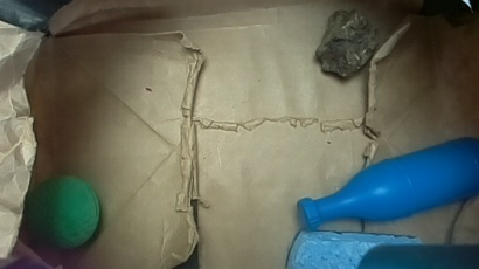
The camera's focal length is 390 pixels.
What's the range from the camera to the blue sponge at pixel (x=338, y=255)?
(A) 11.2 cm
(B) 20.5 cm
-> (B) 20.5 cm
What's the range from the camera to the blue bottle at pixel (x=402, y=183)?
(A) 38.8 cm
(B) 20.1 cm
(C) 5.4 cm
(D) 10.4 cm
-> (B) 20.1 cm
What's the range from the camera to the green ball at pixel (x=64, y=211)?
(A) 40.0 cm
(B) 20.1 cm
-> (B) 20.1 cm
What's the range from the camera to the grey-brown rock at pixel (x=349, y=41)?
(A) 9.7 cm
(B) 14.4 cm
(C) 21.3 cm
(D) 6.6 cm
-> (C) 21.3 cm
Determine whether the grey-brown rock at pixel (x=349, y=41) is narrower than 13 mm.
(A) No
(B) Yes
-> (A) No
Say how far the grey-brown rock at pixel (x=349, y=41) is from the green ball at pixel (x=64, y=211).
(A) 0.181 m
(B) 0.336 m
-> (A) 0.181 m
